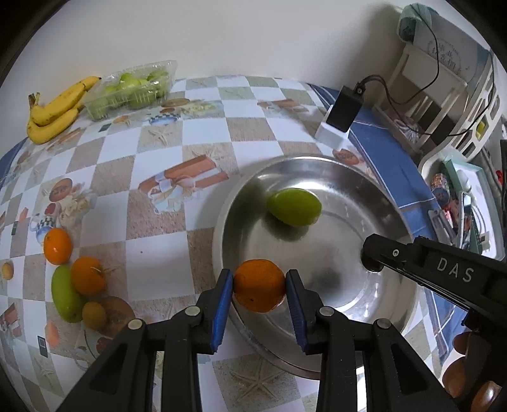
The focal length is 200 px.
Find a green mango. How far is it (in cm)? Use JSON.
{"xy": [294, 206], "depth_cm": 18.0}
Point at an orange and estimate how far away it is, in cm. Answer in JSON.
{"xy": [259, 280], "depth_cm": 11.1}
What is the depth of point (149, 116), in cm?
24.9
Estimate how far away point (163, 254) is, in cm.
16.6
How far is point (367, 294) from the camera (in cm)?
18.1
